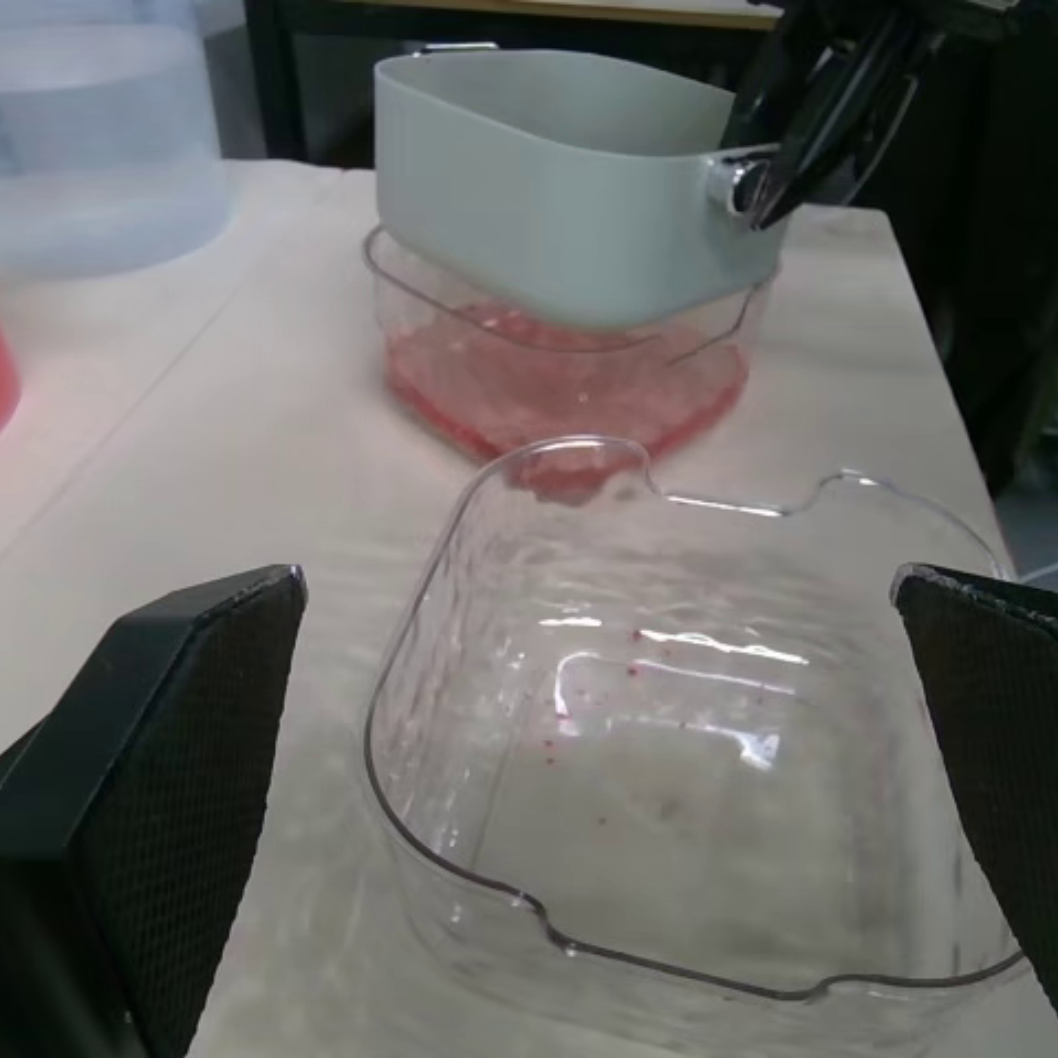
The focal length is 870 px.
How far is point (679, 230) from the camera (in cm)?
28.8
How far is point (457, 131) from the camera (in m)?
0.29
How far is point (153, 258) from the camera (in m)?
0.52
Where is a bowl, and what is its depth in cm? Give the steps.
Position in the image: (503, 380)
Edge pixels: (385, 338), (740, 388)
Span in pixels = √((740 - 385)² + (388 - 338)²) = 359 px
Physical span ≈ 16.0 cm
Depth = focal length · physical span / span in pixels = 870 · 16.0 / 359 = 38.8 cm
